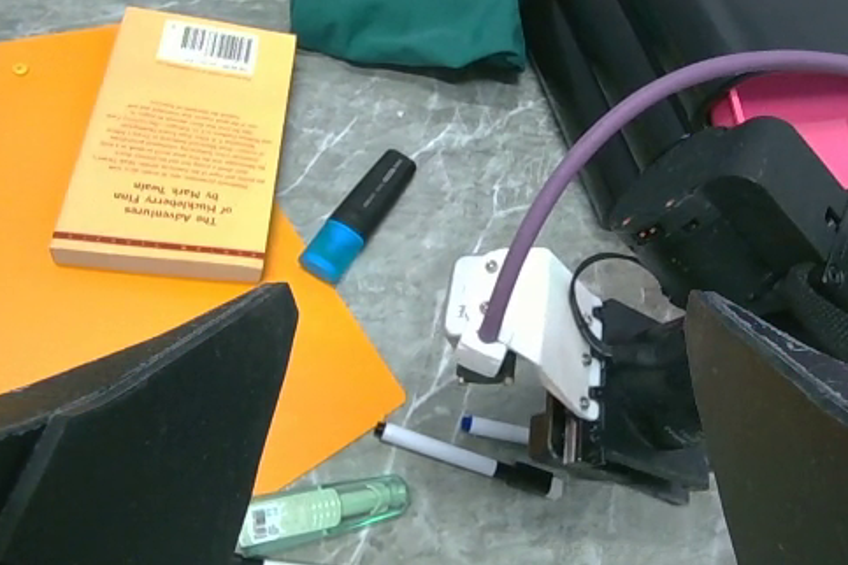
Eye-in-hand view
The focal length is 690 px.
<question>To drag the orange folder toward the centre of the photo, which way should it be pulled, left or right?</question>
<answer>Right.</answer>
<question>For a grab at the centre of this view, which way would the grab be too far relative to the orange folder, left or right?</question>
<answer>Right.</answer>
